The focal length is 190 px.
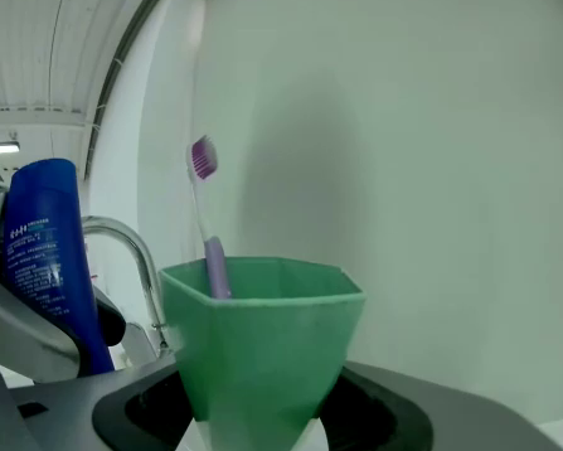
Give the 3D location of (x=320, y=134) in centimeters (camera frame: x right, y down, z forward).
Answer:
(6.8, -15.8, 32.4)

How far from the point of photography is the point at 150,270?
8.07 inches

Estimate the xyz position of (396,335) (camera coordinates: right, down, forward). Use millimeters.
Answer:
(176, 155, 234)

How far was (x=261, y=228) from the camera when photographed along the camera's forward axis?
382mm

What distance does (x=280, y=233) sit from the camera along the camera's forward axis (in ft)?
1.167

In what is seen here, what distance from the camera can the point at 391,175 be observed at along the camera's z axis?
26.1 centimetres

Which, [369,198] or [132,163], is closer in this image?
[369,198]

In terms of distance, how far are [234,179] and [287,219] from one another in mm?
174

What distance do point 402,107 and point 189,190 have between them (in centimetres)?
54.5

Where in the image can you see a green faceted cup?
[265, 344]

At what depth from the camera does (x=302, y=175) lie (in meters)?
0.338

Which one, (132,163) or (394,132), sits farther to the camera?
(132,163)

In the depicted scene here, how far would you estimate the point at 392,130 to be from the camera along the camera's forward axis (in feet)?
0.857

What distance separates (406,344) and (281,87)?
0.517 meters

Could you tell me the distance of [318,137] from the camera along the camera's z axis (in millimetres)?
326

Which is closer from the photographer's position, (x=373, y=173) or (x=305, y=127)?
(x=373, y=173)

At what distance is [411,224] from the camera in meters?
0.243

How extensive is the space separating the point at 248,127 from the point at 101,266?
1379mm
